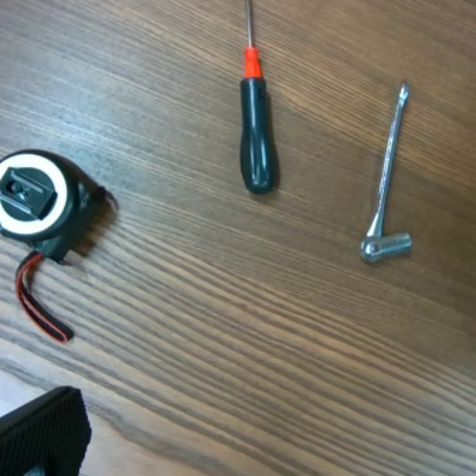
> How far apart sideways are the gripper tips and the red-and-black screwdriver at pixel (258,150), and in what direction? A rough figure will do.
Left by 3 centimetres.
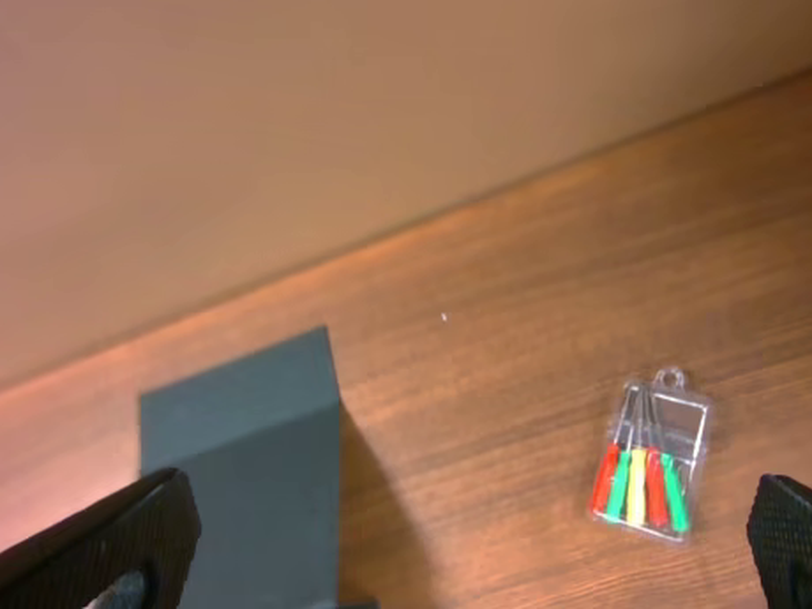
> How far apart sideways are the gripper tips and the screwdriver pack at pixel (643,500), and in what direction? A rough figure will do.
Right by 12 centimetres.
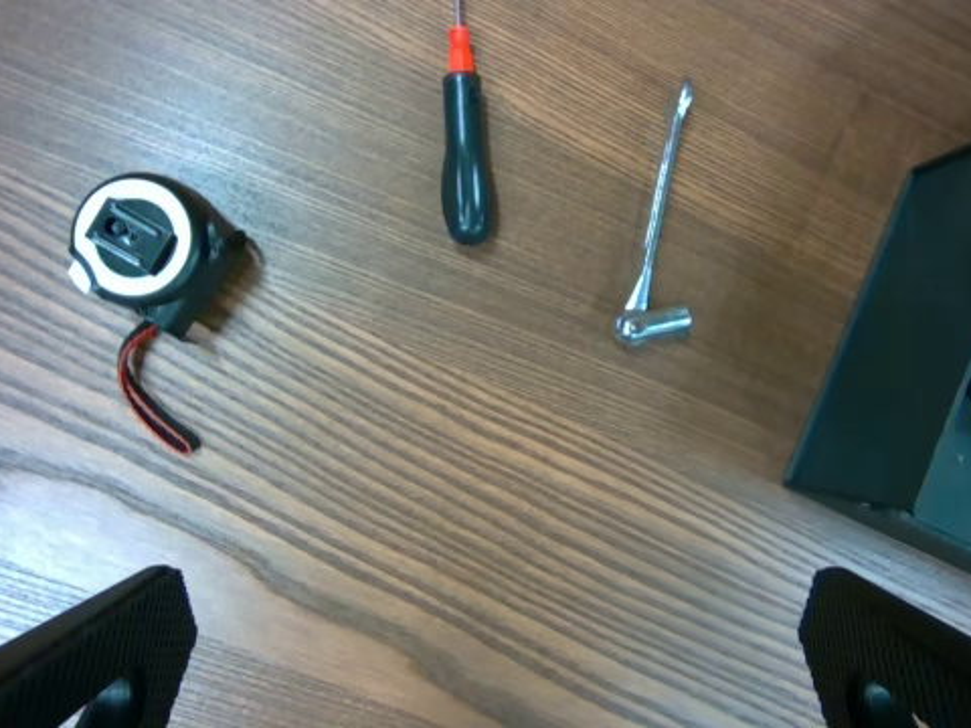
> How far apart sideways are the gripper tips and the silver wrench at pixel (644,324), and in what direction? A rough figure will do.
Right by 7 centimetres.
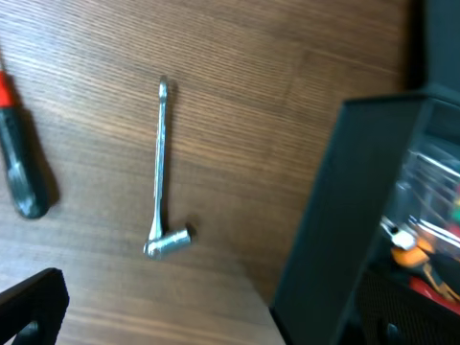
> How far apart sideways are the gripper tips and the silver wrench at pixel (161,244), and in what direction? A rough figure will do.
Left by 4 centimetres.
